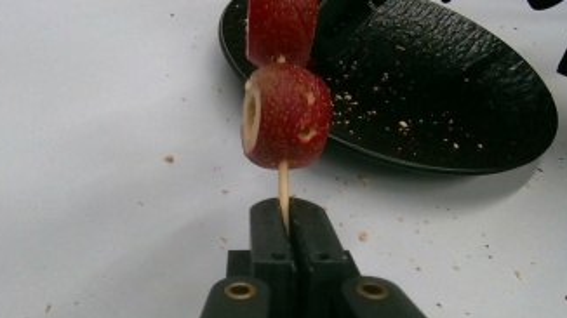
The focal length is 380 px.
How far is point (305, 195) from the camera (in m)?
0.18
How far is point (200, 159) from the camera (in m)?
0.18
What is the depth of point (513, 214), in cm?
19.4
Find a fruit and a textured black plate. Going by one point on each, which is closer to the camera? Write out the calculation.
Fruit: pixel (287, 103), depth ≈ 8.5 cm
Textured black plate: pixel (444, 101), depth ≈ 23.3 cm
Depths: 8.5 < 23.3
Closer: fruit
